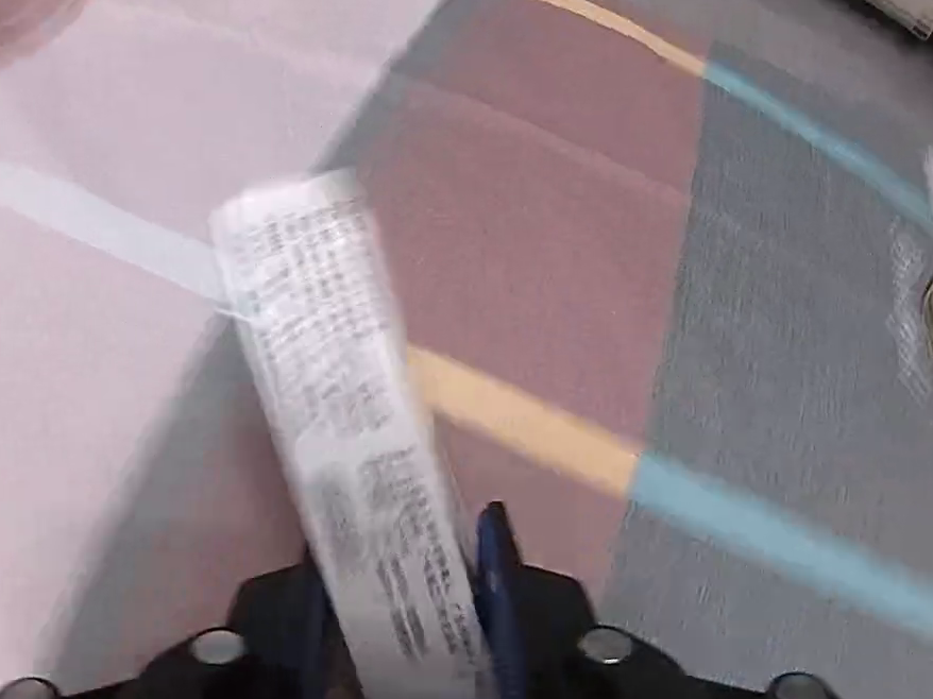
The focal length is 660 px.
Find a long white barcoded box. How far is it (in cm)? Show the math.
Position in the image: (297, 245)
Opposite edges: (314, 555), (453, 515)
Size in pixels = √((453 − 314)² + (555 − 515)²) = 145 px
Real size ≈ 2.2 cm
Depth = focal length × real size ÷ size in pixels = 660 × 2.2 ÷ 145 = 10.0 cm
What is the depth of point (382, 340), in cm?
9.9
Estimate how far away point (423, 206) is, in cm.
19.8
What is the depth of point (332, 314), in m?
0.098
